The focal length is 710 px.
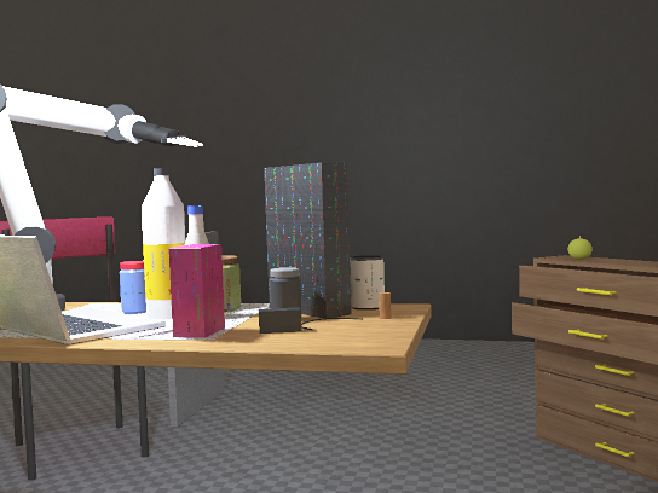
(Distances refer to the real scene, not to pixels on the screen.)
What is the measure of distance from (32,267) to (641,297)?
1680mm

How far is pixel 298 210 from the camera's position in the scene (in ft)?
4.753

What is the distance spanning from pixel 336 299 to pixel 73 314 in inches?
21.80

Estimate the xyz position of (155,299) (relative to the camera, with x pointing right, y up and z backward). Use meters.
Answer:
(-0.358, -0.109, -1.441)

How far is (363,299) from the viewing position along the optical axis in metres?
1.489

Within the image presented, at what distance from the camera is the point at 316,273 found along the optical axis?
1.416m

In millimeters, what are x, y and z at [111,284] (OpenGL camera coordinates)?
(-860, -152, -2764)

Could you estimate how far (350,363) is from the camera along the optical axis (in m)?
1.083

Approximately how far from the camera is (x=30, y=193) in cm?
156.1

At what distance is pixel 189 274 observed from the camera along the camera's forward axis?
1.231m

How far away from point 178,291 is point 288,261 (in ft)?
1.020

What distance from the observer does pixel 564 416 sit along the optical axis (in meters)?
2.475

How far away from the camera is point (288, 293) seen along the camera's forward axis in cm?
136.8

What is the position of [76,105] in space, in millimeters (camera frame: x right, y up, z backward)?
(-614, 343, -1696)

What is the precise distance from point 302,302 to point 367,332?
24.4 centimetres

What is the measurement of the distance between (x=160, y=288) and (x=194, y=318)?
0.233 m

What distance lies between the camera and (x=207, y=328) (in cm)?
124.4
